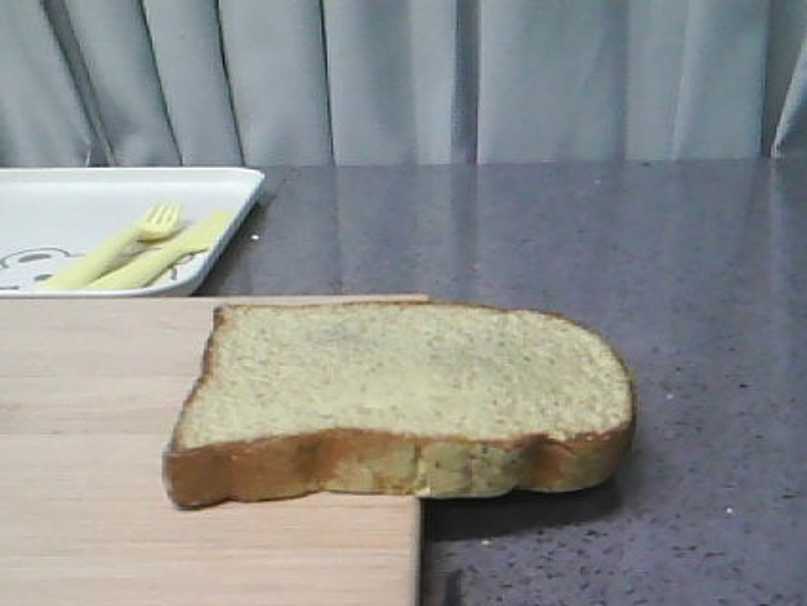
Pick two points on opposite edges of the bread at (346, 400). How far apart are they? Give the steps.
Actual size ≈ 14.0 cm
Edge pixels: (183, 406), (632, 391)
Apparent size = √((632 − 183)² + (406 − 391)²) = 449 px
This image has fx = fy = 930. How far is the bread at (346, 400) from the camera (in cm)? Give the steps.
Depth = focal length × actual size / apparent size = 930 × 14.0 / 449 = 29.0 cm
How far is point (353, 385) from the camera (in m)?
0.293
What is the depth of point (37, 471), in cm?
28.3
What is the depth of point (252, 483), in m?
0.263
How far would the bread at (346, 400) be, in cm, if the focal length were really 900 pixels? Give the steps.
Depth = focal length × actual size / apparent size = 900 × 14.0 / 449 = 28.1 cm
